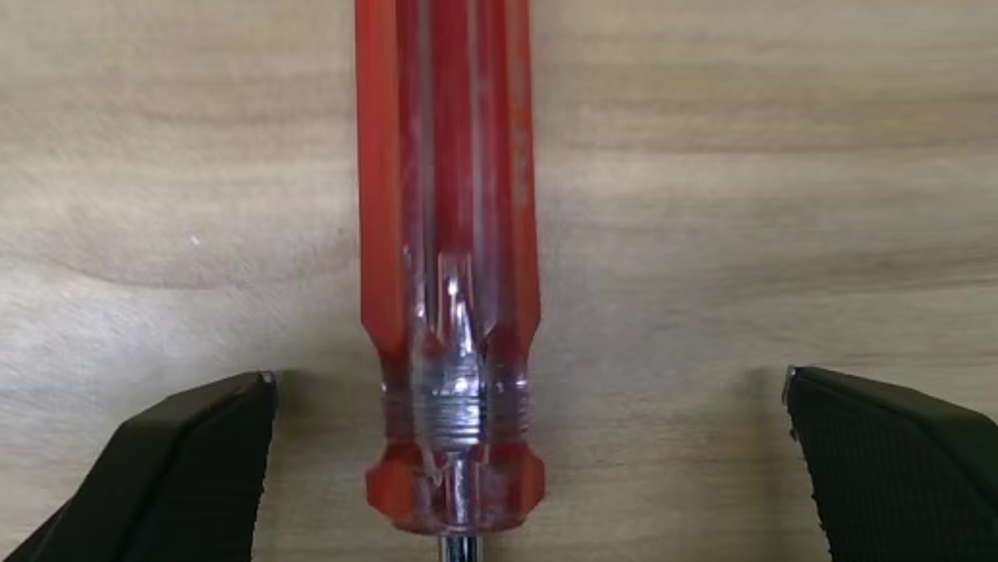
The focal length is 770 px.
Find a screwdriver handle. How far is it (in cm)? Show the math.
Position in the image: (441, 224)
Edges: (359, 197), (531, 193)
Span in the image = sqrt((531 - 359)^2 + (197 - 193)^2) = 172 px
Real span: about 2.1 cm
Distance from the camera = focal length * real span / span in the image = 770 * 2.1 / 172 = 9.4 cm
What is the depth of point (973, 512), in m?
0.066
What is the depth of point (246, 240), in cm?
10.6
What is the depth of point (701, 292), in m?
0.110
